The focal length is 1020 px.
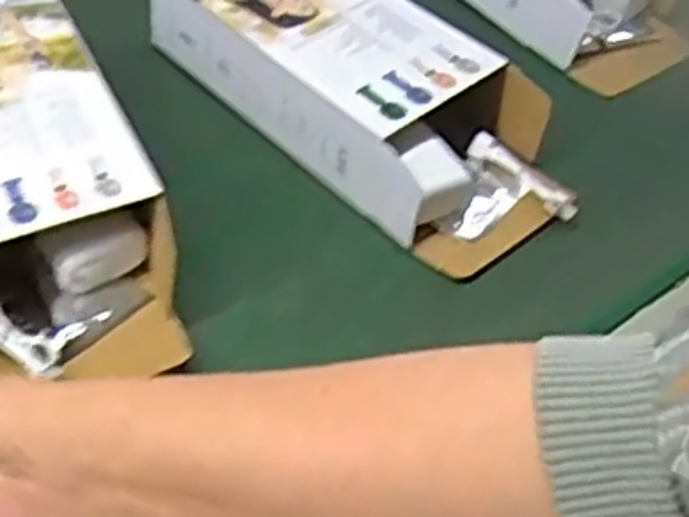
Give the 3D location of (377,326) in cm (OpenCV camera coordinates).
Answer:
(1.5, 3.1, 47.9)

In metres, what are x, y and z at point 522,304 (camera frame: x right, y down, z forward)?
(0.088, 0.023, 0.504)

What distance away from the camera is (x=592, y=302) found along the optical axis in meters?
0.516

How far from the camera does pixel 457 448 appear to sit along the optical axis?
28.4cm

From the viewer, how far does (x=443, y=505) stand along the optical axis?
0.287 m

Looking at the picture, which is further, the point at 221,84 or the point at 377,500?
the point at 221,84

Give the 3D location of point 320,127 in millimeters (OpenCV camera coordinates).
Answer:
(-12, -68, 525)

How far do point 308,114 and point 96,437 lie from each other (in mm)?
254

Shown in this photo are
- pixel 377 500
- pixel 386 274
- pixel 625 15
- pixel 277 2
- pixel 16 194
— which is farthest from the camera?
pixel 625 15

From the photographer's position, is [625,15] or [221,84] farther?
[625,15]

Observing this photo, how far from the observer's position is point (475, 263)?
50.6 cm

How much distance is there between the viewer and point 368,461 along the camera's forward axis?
29.1 centimetres

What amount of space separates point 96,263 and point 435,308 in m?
0.161

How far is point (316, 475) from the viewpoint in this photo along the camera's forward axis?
0.296 m

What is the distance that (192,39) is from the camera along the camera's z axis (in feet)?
1.892

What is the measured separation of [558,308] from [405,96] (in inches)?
5.17

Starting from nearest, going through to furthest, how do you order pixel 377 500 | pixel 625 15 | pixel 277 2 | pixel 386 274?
pixel 377 500 → pixel 386 274 → pixel 277 2 → pixel 625 15

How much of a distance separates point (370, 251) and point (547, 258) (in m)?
0.090

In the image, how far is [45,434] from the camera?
32.2 centimetres

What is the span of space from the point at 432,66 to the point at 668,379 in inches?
12.12

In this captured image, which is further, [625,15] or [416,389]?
[625,15]

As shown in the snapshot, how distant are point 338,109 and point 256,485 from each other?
254 millimetres

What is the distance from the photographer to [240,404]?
0.308 metres
